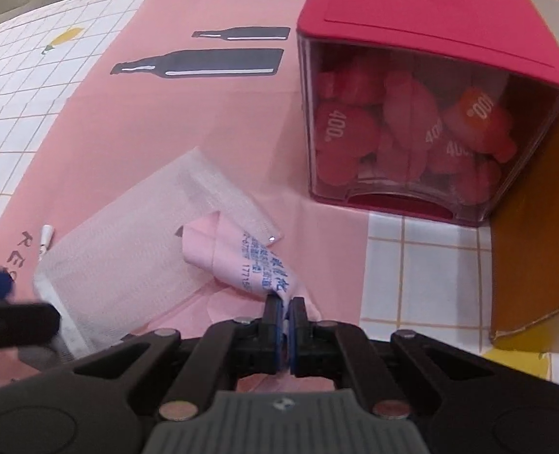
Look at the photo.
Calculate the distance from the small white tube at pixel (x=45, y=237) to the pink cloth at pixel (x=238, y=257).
0.171 m
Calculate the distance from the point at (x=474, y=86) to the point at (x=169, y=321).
0.191 m
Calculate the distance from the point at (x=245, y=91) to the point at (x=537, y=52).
0.216 m
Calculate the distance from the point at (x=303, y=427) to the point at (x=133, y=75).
0.342 m
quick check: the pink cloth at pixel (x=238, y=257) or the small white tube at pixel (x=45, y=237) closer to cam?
the pink cloth
